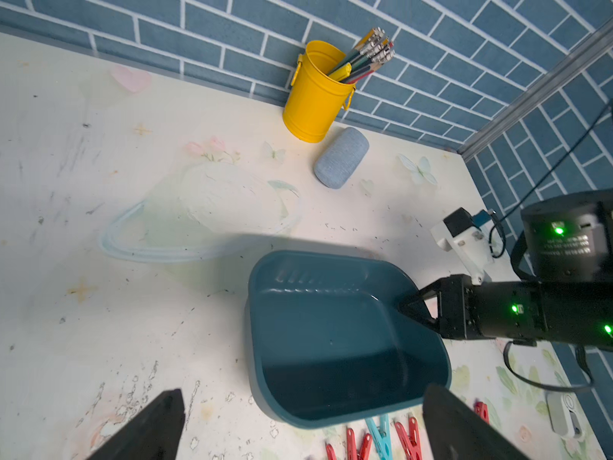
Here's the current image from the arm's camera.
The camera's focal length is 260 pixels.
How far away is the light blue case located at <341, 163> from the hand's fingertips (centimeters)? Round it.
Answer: 40 centimeters
